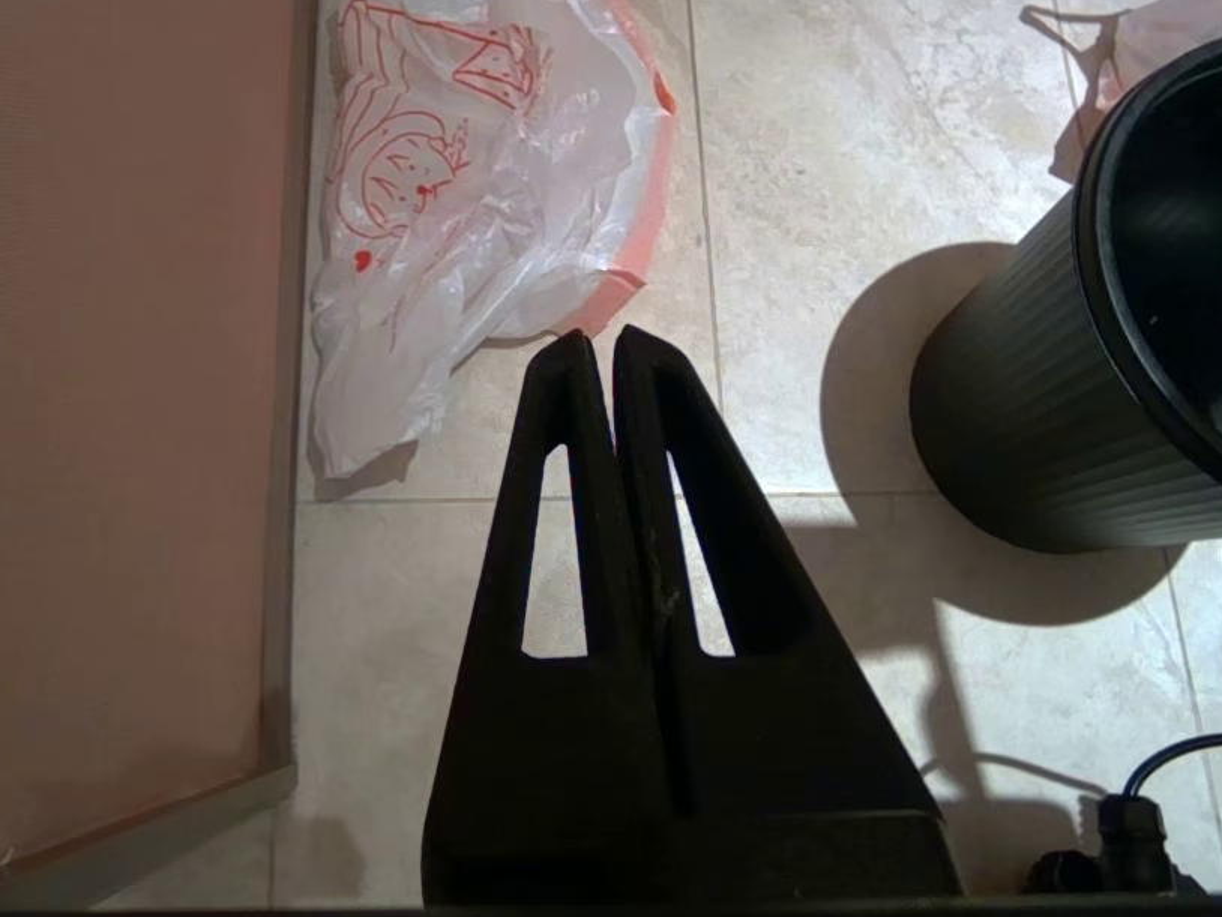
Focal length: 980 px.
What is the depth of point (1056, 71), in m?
0.79
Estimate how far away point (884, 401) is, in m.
0.71
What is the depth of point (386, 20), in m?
0.69
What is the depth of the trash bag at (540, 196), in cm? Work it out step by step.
Physical size ≈ 24.3 cm
Endpoints: (323, 181), (663, 205)
Size in pixels = √((663 − 323)² + (205 − 181)²) = 341 px
Depth = focal length × physical size / size in pixels = 980 × 24.3 / 341 = 69.8 cm
